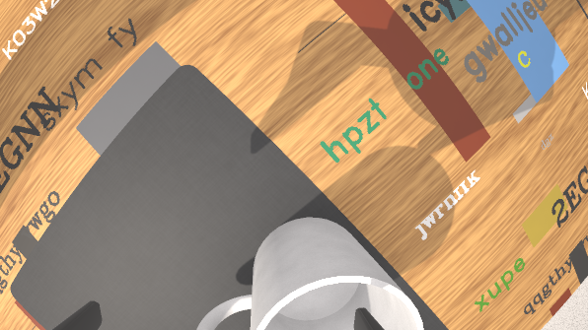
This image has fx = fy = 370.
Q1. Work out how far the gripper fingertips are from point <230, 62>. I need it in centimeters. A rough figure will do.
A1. 18 cm.

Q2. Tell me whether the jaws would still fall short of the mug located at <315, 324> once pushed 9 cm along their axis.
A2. yes

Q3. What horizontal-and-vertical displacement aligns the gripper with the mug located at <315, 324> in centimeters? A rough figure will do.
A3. 5 cm right and 7 cm down in the tool frame.

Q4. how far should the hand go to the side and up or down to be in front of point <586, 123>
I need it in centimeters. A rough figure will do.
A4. Go 32 cm right and 9 cm up.

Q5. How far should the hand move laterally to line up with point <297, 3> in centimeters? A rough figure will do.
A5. 4 cm right to line up with point <297, 3>.

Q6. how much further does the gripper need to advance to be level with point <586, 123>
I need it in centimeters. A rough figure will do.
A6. 14 cm in the pointing direction.

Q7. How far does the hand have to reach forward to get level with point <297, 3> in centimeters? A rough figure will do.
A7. Estimated 14 cm.

